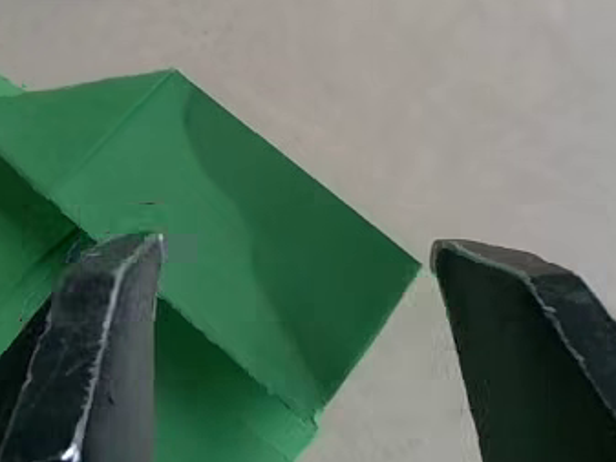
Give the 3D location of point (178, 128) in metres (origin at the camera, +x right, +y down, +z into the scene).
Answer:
(-0.031, -0.025, 0.171)

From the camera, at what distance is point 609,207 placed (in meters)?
0.168

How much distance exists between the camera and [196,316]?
139mm

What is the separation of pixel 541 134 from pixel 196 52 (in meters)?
0.094

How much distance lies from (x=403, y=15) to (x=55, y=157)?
4.08 inches

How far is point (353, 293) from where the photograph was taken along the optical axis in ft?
0.500

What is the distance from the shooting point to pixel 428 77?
0.620ft

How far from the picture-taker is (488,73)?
7.46 inches

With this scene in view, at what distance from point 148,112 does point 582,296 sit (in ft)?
0.402

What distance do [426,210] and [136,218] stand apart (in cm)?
6.6

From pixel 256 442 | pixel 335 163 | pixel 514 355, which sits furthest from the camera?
pixel 335 163

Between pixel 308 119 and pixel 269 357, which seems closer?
pixel 269 357

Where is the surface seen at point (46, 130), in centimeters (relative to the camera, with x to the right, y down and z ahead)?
(-6.5, -2.5, 17.3)

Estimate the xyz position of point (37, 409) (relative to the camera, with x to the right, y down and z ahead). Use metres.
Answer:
(-0.023, 0.015, 0.062)

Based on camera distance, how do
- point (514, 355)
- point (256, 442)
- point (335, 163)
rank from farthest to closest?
point (335, 163) > point (256, 442) > point (514, 355)

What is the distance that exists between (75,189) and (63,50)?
0.073 m

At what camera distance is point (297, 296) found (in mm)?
146

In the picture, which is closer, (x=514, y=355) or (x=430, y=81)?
(x=514, y=355)

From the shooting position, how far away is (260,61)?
19.3cm

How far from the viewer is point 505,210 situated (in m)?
0.167

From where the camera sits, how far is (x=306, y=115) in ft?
0.600
